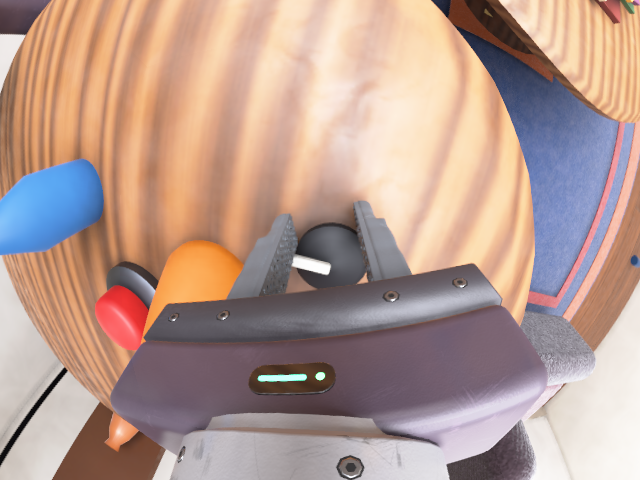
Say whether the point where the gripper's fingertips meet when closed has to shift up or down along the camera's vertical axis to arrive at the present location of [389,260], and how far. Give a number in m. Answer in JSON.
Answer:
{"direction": "down", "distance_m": 0.021}

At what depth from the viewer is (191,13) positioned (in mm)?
127

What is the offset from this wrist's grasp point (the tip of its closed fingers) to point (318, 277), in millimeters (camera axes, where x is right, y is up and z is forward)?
(-4, -41, 4)

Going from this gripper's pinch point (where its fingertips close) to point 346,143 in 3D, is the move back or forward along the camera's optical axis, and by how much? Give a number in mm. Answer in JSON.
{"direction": "back", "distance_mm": 20}

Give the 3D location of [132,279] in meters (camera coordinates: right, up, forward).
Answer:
(-0.194, -0.041, 0.214)

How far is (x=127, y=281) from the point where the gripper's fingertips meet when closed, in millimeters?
216

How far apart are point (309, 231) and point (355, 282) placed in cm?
5.2

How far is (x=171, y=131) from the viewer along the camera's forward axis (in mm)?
169

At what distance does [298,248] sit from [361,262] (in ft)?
0.154

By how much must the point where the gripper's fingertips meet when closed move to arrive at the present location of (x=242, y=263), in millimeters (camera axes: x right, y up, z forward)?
(-69, -33, 26)

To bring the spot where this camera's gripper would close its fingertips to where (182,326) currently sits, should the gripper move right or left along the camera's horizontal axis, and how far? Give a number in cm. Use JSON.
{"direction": "left", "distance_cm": 4.7}

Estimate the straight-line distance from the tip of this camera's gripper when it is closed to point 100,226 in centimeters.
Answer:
25.1

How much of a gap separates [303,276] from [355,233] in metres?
0.051

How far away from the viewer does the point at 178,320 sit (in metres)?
0.074

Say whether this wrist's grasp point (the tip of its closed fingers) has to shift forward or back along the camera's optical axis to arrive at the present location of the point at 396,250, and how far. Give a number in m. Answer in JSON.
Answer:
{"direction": "back", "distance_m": 0.077}

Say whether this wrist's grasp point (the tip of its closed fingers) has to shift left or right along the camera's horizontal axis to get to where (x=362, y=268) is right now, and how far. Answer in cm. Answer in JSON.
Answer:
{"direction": "right", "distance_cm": 2.8}

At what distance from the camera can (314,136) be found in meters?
0.165

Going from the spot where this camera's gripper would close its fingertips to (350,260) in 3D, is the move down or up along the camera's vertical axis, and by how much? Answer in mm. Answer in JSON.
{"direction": "down", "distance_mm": 27}

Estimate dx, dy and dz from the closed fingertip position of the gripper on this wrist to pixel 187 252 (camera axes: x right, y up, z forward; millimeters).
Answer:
(-112, -23, 5)

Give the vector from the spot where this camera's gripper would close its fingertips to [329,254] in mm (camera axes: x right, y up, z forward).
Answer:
(3, -23, -5)
